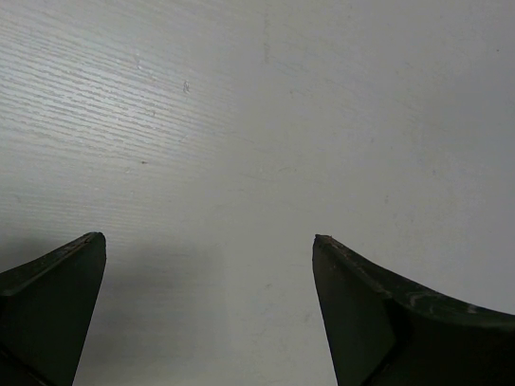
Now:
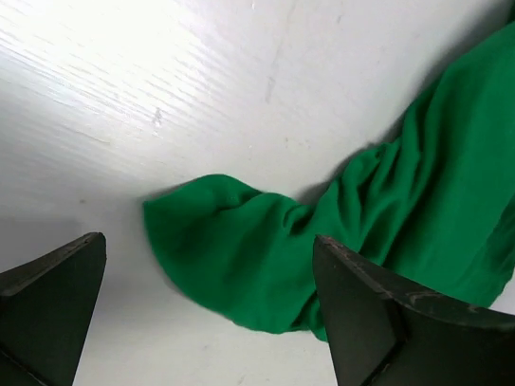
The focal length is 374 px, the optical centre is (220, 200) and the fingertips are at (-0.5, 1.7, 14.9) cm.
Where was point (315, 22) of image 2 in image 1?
out of view
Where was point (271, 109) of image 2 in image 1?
[272, 68]
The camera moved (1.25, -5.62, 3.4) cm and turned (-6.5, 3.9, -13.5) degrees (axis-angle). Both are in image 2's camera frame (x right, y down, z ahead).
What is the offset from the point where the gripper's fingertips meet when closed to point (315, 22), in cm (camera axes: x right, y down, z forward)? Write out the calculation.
Same point in image 1: out of view, so can't triangulate
Depth by eye ≈ 20.0 cm
Right of the camera ≈ 5.1 cm
Down from the camera ≈ -9.7 cm
Offset = (right, down, depth) − fingertips = (5.1, -9.7, 20.0) − (-0.5, 1.7, 14.9) = (5.6, -11.4, 5.1) cm
If I closed now, would that point be between the fingertips? no
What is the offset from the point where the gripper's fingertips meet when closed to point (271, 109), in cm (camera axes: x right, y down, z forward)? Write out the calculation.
Same point in image 1: (272, 68)
Lens distortion: small
With the camera's turn undone = (272, 68) rotated by (6.5, -3.9, 13.5) degrees = (284, 34)
Shift in y = 34 − 109 = -75 px
Pixels from centre = 34 − 200 = -166 px
Depth = (focal length × move down − pixels from centre × move ahead) ÷ shift = (374 × (-5.62) − (-166) × 3.4) ÷ (-75) = (-2101.88 − (-564.4)) ÷ (-75) = -1537.48 ÷ (-75) = 20.5 cm
Right of the camera = (x − centre x) × depth ÷ focal length = (271 − 220) × 20.5 ÷ 374 = 2.8 cm
Down from the camera = (y − centre y) × depth ÷ focal length = (109 − 200) × 20.5 ÷ 374 = -5.0 cm
Offset = (right, down, depth) − fingertips = (2.8, -5.0, 20.5) − (-0.5, 1.7, 14.9) = (3.3, -6.7, 5.6) cm
If I closed now, would that point be between the fingertips? no
